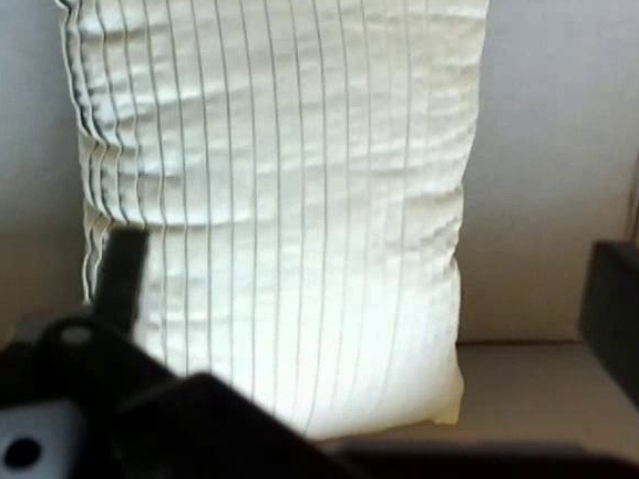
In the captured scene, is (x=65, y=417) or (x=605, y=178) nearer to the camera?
(x=65, y=417)

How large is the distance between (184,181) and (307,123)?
76 millimetres

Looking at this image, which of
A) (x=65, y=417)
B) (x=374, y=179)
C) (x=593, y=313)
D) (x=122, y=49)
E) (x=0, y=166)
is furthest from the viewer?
(x=0, y=166)

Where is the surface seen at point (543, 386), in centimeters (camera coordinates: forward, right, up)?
(64.3, 16.2, -10.8)

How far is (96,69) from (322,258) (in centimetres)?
16.9

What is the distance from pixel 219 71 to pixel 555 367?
0.377m

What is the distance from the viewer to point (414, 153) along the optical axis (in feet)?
1.552

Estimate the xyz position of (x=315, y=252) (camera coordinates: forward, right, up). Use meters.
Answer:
(0.477, -0.004, -0.007)

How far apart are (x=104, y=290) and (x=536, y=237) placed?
569 mm

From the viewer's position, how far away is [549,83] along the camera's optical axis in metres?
0.603

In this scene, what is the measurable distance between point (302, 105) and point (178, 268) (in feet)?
0.388

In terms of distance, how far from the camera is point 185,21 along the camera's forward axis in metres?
0.419

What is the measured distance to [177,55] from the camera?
16.71 inches

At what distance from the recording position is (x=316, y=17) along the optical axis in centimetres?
43.2

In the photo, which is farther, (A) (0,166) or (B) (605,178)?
(B) (605,178)

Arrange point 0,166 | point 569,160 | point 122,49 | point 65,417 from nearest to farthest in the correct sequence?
point 65,417 < point 122,49 < point 0,166 < point 569,160

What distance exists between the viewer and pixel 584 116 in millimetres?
621

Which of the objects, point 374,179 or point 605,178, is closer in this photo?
point 374,179

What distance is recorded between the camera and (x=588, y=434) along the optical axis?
1.979 feet

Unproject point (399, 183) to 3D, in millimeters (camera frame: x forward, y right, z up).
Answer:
(476, 44, 33)

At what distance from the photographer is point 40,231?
585mm

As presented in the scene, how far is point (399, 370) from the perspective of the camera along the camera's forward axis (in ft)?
1.768

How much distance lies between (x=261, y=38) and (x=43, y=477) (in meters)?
0.345
